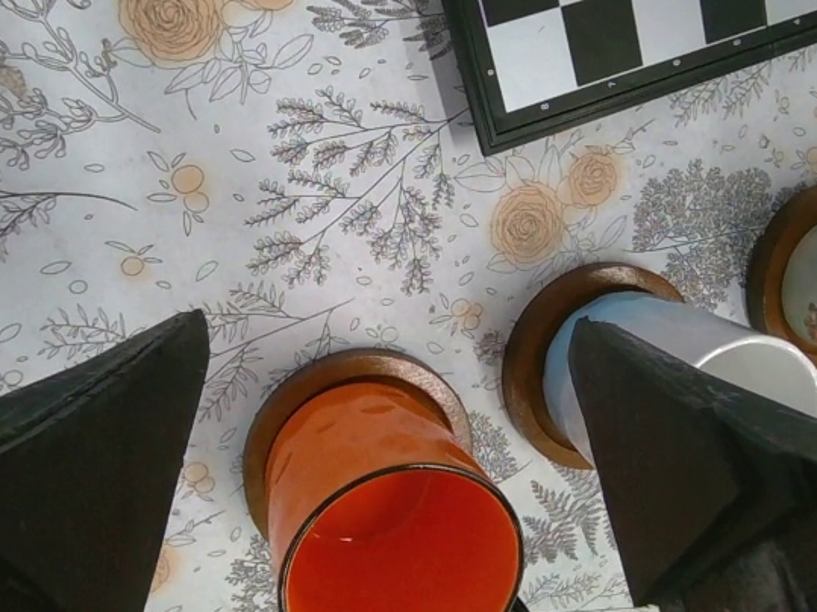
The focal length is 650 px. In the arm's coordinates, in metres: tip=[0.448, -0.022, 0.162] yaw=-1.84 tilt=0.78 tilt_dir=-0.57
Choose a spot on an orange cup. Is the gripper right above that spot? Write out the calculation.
Orange cup: at (394, 532)
Where the gripper would land: (300, 255)
Error right in the image ≈ 0.039 m
Error up in the image ≈ -0.129 m
Image right, in the arm's axes = (cos(yaw), sin(yaw)) = (cos(-1.84), sin(-1.84)) = (-0.266, -0.964)
Image up, in the arm's axes = (-sin(yaw), cos(yaw)) = (0.964, -0.266)
Move = error right × image right + error up × image up = 0.039 × (-0.266, -0.964) + (-0.129) × (0.964, -0.266) = (-0.135, -0.003) m
Target = tip + move = (0.448, -0.022) + (-0.135, -0.003) = (0.313, -0.025) m
Distance to move = √((-0.135)² + (-0.003)²) = 0.135 m
Lined up (within 0.02 m)? 0.135 ≥ 0.02, so no
